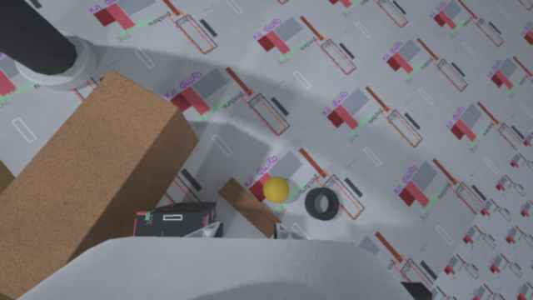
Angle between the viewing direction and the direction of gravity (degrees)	15
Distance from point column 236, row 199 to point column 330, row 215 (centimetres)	14.6
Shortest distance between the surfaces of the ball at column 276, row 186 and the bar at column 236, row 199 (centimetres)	1.2
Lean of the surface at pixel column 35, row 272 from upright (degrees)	90
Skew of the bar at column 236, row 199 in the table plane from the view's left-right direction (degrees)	41
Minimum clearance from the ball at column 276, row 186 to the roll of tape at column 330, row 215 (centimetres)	3.5
